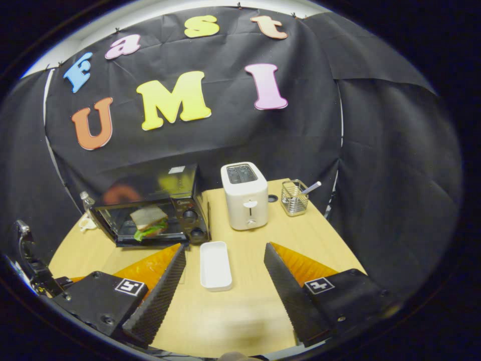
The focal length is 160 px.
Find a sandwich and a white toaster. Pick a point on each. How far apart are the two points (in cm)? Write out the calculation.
Sandwich: pixel (148, 217), depth ≈ 46.1 cm
White toaster: pixel (244, 181), depth ≈ 46.3 cm
Offset across the image ≈ 32.4 cm
Depth offset = 46.3 − 46.1 = 0.2 cm
Straight-line distance = √(offset across the image² + depth offset²) = √(32.4² + 0.2²) = 32.4 cm
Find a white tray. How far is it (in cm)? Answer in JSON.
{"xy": [215, 261], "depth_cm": 37.8}
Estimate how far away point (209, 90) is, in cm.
64.5
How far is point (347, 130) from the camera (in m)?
0.629
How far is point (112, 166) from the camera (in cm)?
79.0
